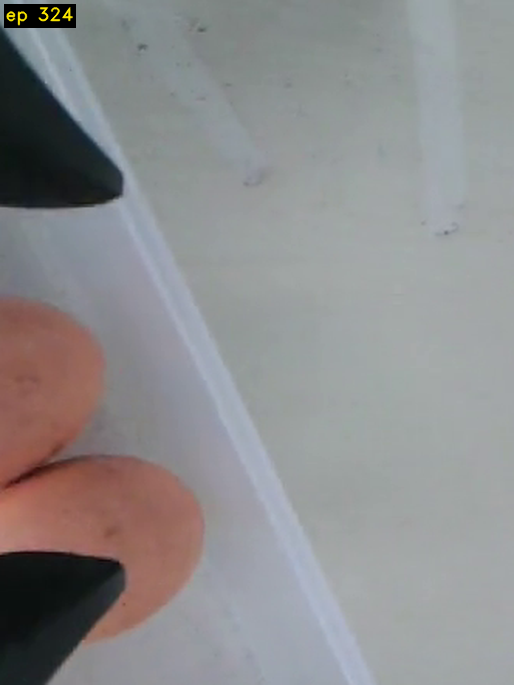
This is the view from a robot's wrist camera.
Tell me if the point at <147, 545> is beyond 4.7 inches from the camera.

Yes.

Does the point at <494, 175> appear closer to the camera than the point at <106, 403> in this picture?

No.

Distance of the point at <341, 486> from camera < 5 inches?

No.

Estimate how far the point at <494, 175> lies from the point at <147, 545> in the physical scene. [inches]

That's roughly 8.0 inches.

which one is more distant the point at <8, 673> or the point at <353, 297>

I think the point at <353, 297>.

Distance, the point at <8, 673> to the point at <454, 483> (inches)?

That's roughly 8.5 inches.

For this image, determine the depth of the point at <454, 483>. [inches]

The point at <454, 483> sits about 10.8 inches away.

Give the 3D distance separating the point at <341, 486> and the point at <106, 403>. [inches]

3.3 inches or so.

